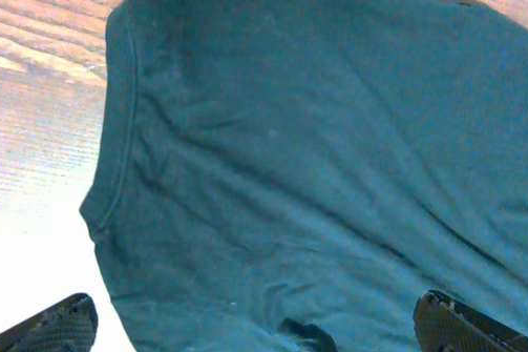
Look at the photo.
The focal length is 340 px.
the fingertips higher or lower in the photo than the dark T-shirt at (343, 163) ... lower
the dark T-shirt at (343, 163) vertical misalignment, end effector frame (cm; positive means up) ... -4.0
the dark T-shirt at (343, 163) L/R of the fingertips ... right
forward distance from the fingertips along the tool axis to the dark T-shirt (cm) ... 21.0
